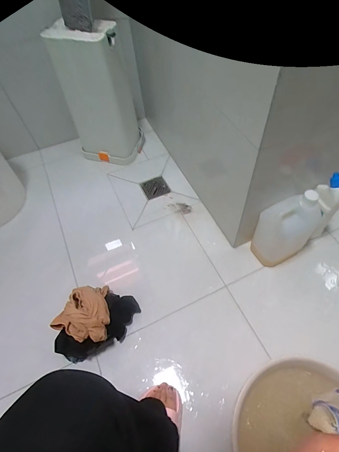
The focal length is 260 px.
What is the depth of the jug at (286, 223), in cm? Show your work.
Opposite edges: (250, 249), (320, 209)
Real span: about 23.0 cm
Apparent span = sqrt((320 - 250)^2 + (249 - 209)^2) = 81 px
Distance = focal length * real span / apparent span = 260 * 23.0 / 81 = 73.8 cm
